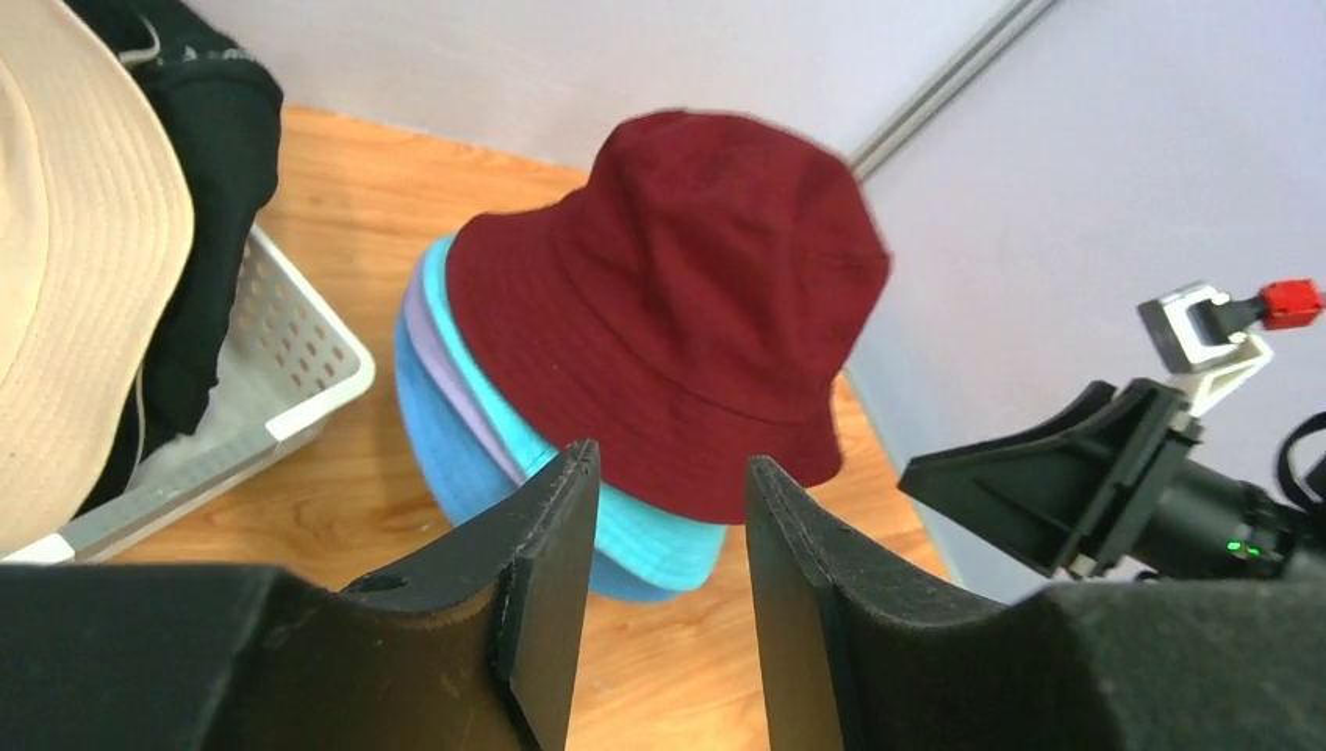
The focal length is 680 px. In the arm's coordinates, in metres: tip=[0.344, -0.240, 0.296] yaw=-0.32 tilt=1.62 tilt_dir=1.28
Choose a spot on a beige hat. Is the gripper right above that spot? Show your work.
Beige hat: at (94, 191)
Where the gripper would land: (348, 749)
Error right in the image ~ -0.188 m
Error up in the image ~ 0.155 m
Image right, in the arm's axes = (cos(yaw), sin(yaw)) = (cos(-0.32), sin(-0.32)) = (0.949, -0.315)
Image up, in the arm's axes = (-sin(yaw), cos(yaw)) = (0.315, 0.949)
Move = error right * image right + error up * image up = -0.188 * (0.949, -0.315) + 0.155 * (0.315, 0.949) = (-0.130, 0.206) m
New position = tip + move = (0.344, -0.240) + (-0.130, 0.206) = (0.214, -0.034) m
Length of the move = sqrt((-0.130)**2 + 0.206**2) = 0.244 m
Lined up (within 0.02 m)? 0.244 >= 0.02, so no
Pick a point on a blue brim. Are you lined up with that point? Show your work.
Blue brim: at (466, 481)
Where the gripper would land: (348, 749)
Error right in the image ~ -0.012 m (measured in the arm's xy plane; from this camera angle, the point appears right of the landing spot)
Error up in the image ~ 0.068 m
Image right, in the arm's axes = (cos(yaw), sin(yaw)) = (cos(-0.32), sin(-0.32)) = (0.949, -0.315)
Image up, in the arm's axes = (-sin(yaw), cos(yaw)) = (0.315, 0.949)
Move = error right * image right + error up * image up = -0.012 * (0.949, -0.315) + 0.068 * (0.315, 0.949) = (0.010, 0.068) m
New position = tip + move = (0.344, -0.240) + (0.010, 0.068) = (0.354, -0.172) m
Length of the move = sqrt(0.010**2 + 0.068**2) = 0.069 m
Lined up (within 0.02 m)? 0.069 >= 0.02, so no
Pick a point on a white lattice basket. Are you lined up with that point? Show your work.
White lattice basket: at (296, 368)
Where the gripper would land: (348, 749)
Error right in the image ~ -0.097 m
Error up in the image ~ 0.169 m
Image right, in the arm's axes = (cos(yaw), sin(yaw)) = (cos(-0.32), sin(-0.32)) = (0.949, -0.315)
Image up, in the arm's axes = (-sin(yaw), cos(yaw)) = (0.315, 0.949)
Move = error right * image right + error up * image up = -0.097 * (0.949, -0.315) + 0.169 * (0.315, 0.949) = (-0.039, 0.191) m
New position = tip + move = (0.344, -0.240) + (-0.039, 0.191) = (0.305, -0.049) m
Length of the move = sqrt((-0.039)**2 + 0.191**2) = 0.195 m
Lined up (within 0.02 m)? 0.195 >= 0.02, so no
